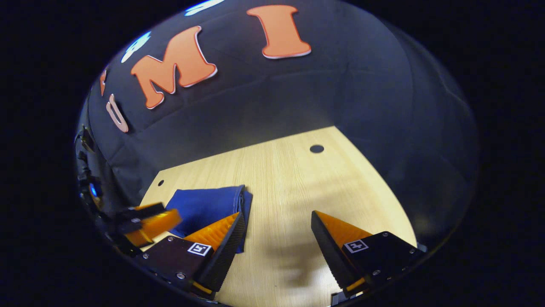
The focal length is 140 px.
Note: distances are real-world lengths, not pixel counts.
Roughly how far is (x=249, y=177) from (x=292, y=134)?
28.2cm

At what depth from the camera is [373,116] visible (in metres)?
0.50

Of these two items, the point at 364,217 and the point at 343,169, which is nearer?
the point at 364,217

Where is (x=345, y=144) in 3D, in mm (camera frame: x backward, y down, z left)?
(-453, -53, -268)

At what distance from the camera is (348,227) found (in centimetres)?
9.7

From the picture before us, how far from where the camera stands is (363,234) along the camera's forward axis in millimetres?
79

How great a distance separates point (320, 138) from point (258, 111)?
27.2 centimetres

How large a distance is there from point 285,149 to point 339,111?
299mm

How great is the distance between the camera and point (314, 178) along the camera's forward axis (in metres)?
0.38

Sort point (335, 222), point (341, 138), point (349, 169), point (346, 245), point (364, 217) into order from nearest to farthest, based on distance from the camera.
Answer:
point (346, 245) < point (335, 222) < point (364, 217) < point (349, 169) < point (341, 138)

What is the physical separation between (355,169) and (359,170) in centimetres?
1.6

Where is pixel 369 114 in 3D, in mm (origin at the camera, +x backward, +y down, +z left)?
(-496, -223, -449)

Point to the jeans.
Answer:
[204, 207]

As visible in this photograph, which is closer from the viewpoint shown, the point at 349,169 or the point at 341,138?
the point at 349,169

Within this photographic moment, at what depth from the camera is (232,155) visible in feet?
1.97

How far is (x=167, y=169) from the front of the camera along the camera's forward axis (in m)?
0.69

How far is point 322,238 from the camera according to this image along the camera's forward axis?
3.92 inches

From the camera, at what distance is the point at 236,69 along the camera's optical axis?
13.60 inches
